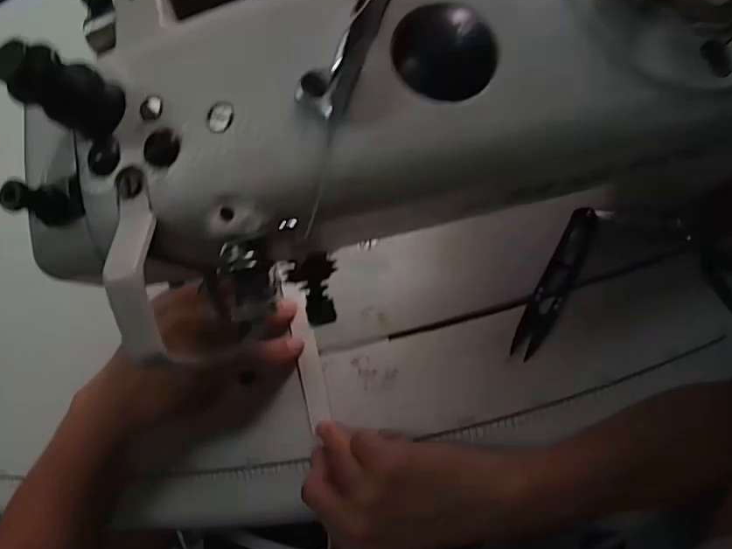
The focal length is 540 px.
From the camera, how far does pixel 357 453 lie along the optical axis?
0.983 ft

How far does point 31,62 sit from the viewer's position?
0.11 m

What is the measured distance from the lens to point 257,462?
35.9 centimetres

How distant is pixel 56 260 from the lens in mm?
151

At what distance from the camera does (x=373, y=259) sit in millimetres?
355

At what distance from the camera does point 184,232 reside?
0.15 m

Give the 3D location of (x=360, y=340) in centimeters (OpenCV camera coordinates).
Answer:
(-0.3, 4.4, 36.0)

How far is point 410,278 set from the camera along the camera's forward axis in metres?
0.35

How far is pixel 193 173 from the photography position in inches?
5.54

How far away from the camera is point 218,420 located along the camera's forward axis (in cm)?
36.1
